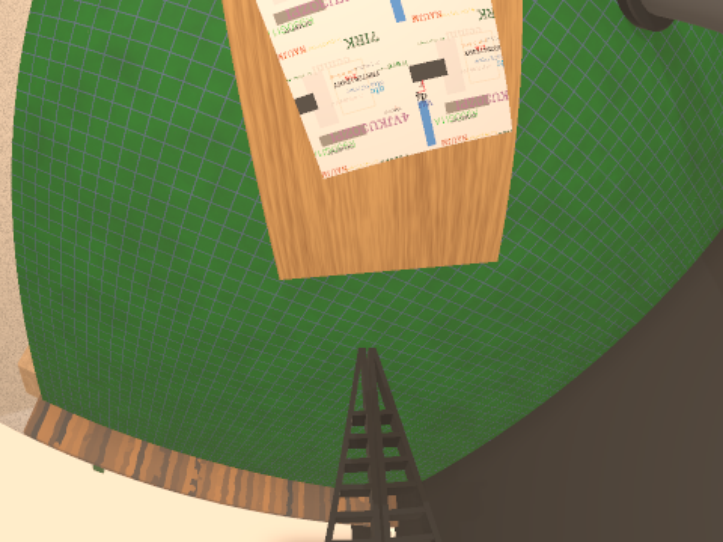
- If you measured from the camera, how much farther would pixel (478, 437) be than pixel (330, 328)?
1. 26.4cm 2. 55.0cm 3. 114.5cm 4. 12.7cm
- 1.
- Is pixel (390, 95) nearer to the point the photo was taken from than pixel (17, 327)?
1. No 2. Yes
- 2.
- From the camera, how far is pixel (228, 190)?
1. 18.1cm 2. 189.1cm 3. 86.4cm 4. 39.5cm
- 4.
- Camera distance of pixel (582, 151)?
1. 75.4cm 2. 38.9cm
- 2.
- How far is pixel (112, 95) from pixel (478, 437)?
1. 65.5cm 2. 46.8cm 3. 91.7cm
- 3.
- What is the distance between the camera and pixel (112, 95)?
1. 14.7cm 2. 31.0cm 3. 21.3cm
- 2.
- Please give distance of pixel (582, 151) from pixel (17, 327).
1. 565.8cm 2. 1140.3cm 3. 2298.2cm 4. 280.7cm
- 4.
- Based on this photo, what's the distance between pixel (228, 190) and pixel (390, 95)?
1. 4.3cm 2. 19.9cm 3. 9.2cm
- 2.
